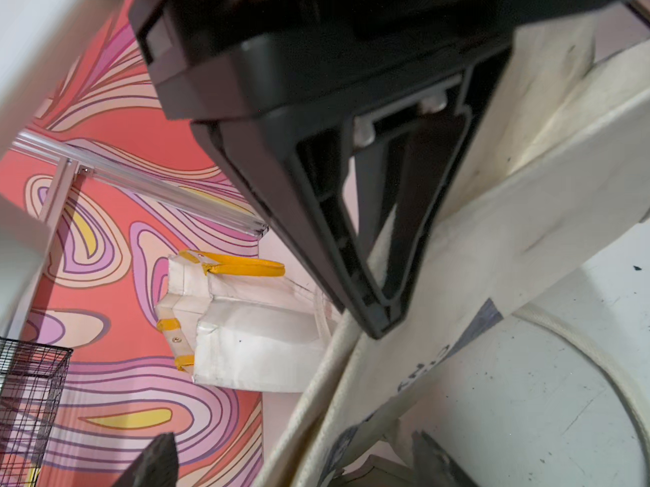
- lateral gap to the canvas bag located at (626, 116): 11.2 cm to the right
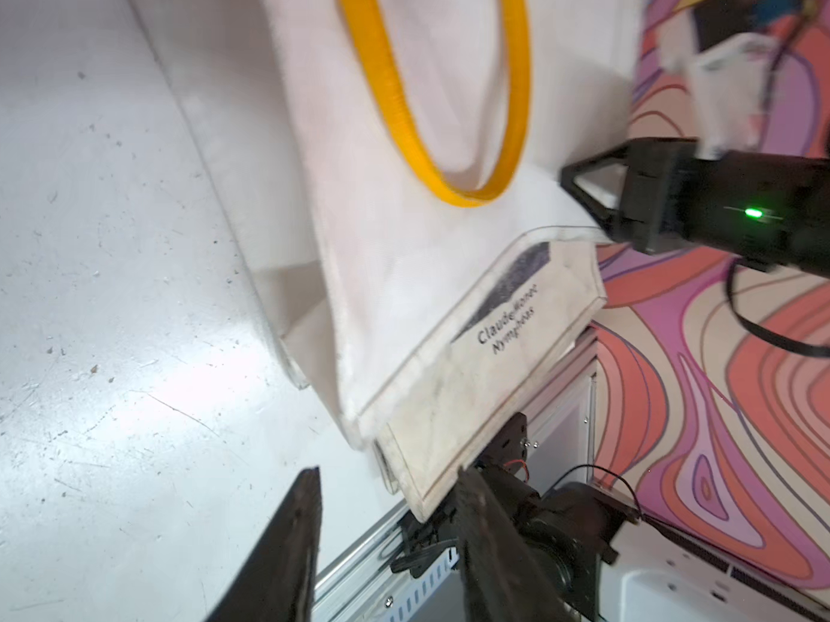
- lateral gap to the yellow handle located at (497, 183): 7.6 cm to the right
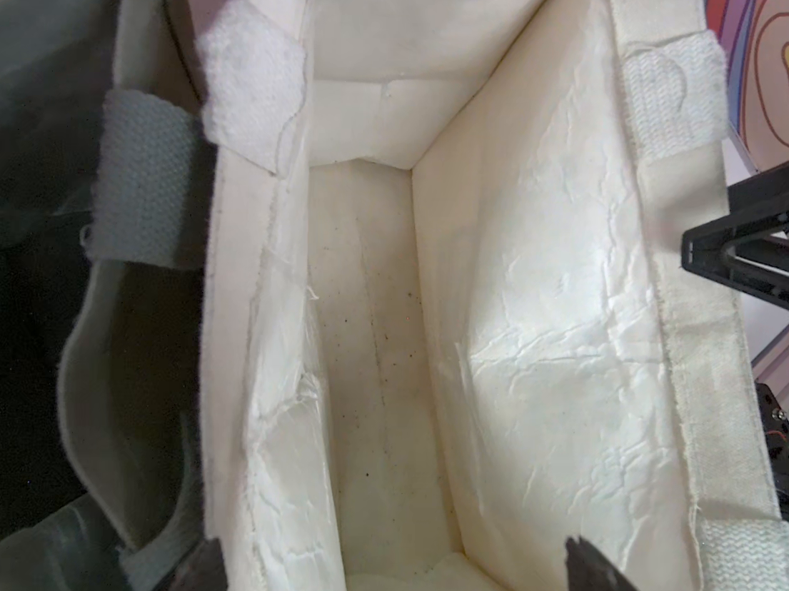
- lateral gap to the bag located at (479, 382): 5.5 cm to the right
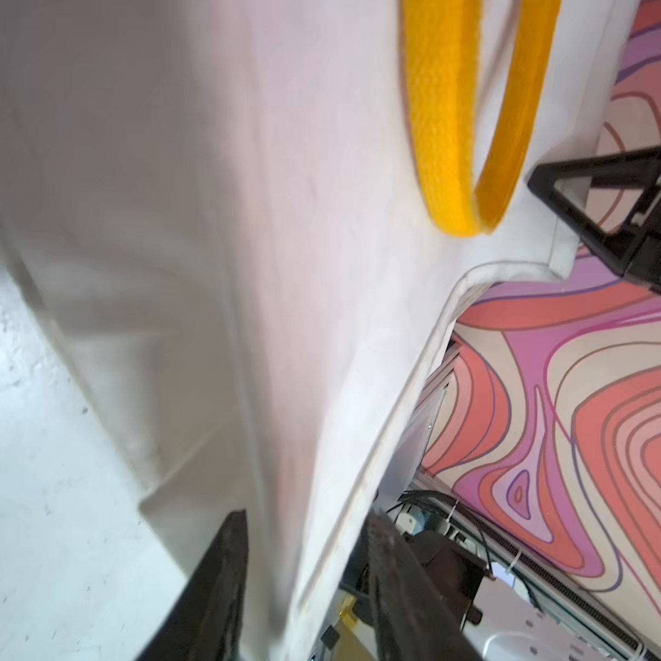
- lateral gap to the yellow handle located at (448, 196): 4.3 cm to the right
